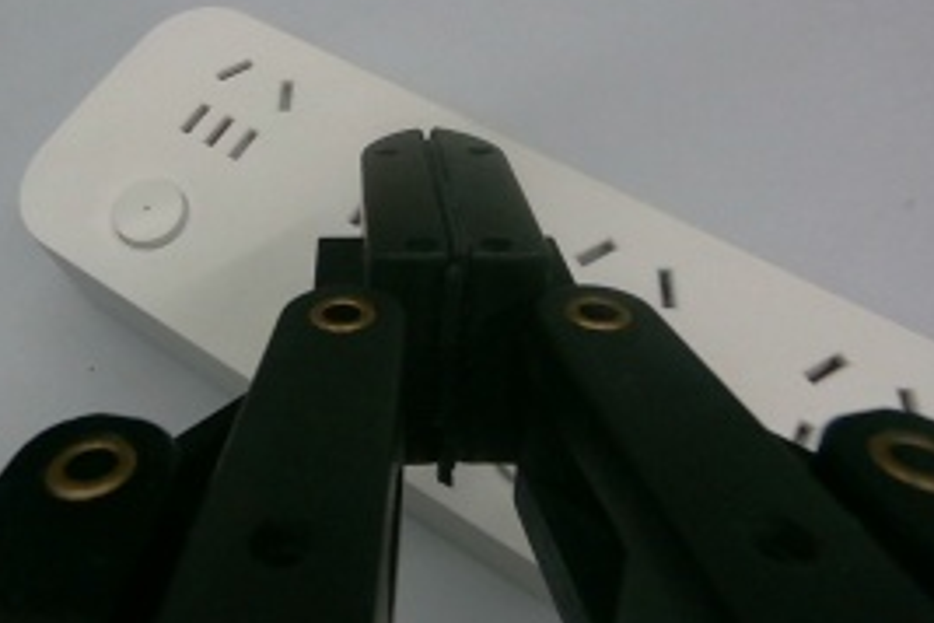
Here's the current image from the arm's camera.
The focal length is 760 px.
Distance between the round button seen at x=148, y=211 and the white plastic power strip seen at x=190, y=183 please
A rough figure will do. Use a full sentence. Answer: Measured point to point, the round button seen at x=148, y=211 and the white plastic power strip seen at x=190, y=183 are 0.01 meters apart.
